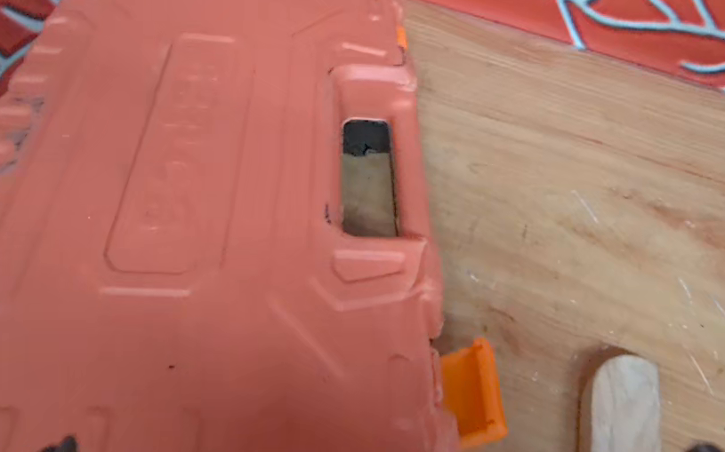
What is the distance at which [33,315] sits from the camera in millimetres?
205

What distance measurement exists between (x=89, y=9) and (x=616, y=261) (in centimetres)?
30.3

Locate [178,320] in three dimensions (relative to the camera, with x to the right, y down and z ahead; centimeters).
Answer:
(-6.1, 2.8, 21.0)

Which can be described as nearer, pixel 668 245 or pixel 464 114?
pixel 668 245

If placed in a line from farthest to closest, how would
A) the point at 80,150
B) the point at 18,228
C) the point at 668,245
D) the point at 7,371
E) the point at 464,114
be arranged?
1. the point at 464,114
2. the point at 668,245
3. the point at 80,150
4. the point at 18,228
5. the point at 7,371

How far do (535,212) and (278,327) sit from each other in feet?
0.59

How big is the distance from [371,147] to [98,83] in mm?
142

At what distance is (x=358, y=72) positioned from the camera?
0.988ft

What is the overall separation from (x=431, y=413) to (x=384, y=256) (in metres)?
0.06

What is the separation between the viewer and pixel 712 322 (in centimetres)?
30.3

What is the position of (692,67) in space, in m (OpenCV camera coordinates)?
(0.251, -0.114, 0.434)

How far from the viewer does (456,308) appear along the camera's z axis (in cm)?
29.2

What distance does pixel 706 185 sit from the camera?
36.0 centimetres

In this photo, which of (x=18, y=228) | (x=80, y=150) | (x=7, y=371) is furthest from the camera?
(x=80, y=150)

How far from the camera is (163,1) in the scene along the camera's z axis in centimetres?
31.5

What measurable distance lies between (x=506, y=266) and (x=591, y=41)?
0.751ft

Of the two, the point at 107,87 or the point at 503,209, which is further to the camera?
the point at 503,209

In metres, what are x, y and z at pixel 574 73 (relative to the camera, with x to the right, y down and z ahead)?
(0.151, -0.103, 0.410)

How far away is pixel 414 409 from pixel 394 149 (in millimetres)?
131

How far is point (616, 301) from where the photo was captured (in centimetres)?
30.4

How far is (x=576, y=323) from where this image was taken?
29.4 cm

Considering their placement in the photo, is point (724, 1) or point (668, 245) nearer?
point (668, 245)

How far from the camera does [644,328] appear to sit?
0.30 m
